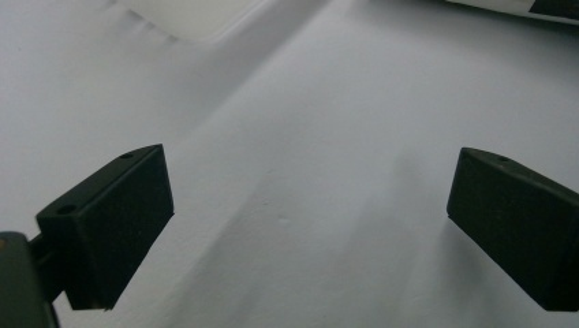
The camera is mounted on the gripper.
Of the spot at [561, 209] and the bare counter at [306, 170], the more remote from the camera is the bare counter at [306, 170].
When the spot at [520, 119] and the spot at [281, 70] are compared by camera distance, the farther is the spot at [281, 70].
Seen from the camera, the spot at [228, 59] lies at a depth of 6.7 in.
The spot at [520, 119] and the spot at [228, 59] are 5.8 in apart.
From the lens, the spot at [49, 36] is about 8.1 in away.
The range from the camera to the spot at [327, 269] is 4.3 in.
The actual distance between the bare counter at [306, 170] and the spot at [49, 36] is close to 8.3 in.
